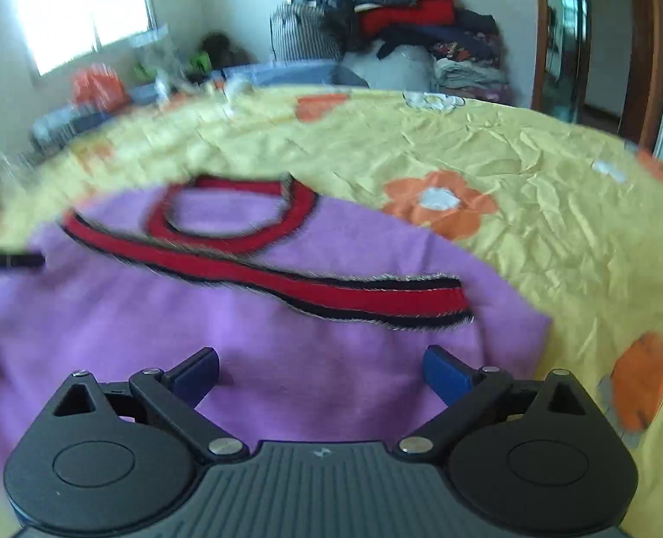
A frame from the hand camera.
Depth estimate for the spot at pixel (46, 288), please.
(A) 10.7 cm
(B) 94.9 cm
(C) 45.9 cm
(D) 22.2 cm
D
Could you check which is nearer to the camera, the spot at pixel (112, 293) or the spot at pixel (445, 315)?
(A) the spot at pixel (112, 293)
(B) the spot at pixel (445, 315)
B
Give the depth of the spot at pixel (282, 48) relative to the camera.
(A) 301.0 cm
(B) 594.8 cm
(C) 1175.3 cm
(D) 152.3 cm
D
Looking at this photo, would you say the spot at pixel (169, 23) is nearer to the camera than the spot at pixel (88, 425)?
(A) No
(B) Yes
A
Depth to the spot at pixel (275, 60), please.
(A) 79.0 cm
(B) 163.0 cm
B
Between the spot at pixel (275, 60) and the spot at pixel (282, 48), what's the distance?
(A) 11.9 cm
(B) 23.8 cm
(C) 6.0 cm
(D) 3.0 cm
A
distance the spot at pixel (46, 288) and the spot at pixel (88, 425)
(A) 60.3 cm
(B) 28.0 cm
B
